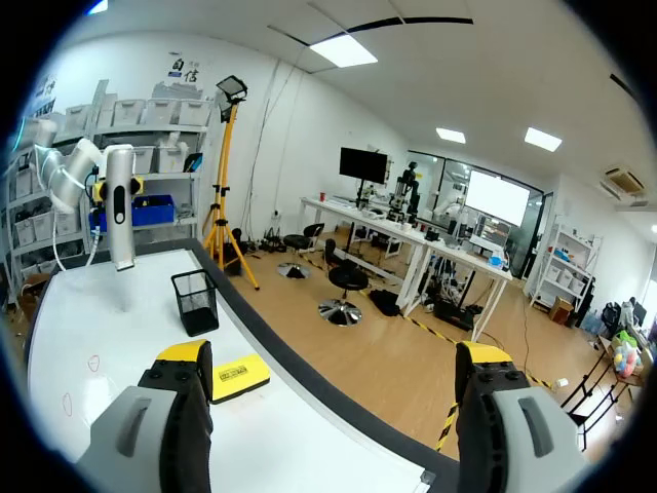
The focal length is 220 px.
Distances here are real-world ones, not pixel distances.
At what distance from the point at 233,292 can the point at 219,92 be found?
2.11 m

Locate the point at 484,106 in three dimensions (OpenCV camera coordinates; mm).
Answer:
(2144, -2071, 1997)

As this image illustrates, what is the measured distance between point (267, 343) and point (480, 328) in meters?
1.76

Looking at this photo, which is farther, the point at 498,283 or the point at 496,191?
the point at 498,283

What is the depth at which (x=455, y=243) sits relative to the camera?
1785 millimetres

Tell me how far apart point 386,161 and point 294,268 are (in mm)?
1558

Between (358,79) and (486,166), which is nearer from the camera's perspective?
(358,79)

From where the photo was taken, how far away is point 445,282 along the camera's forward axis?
251.0 centimetres

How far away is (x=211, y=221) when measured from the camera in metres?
2.21

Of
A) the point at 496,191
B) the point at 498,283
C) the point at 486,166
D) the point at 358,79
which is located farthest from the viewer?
the point at 486,166

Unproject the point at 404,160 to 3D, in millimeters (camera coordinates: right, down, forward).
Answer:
(1958, -2496, 5372)

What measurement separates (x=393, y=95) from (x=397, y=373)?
12.400 ft

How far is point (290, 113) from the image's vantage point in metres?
2.54

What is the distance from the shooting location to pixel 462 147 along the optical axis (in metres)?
4.08

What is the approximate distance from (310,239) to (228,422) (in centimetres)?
197.1

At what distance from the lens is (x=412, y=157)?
5373 mm

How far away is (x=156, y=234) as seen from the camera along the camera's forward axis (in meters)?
1.64

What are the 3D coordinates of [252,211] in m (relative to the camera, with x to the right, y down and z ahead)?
(-1.087, -0.536, 2.701)

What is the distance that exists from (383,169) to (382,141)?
2.65 meters

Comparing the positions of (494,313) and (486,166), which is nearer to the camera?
(494,313)

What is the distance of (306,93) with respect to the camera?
2577mm

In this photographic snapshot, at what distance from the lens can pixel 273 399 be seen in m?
0.26

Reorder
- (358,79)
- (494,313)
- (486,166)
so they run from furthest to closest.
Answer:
(486,166)
(358,79)
(494,313)
